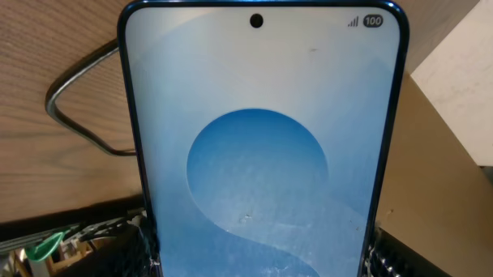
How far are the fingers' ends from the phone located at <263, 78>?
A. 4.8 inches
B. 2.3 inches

B

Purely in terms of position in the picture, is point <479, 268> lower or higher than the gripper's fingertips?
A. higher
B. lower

B

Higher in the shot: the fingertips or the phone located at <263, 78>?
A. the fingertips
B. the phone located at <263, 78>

B

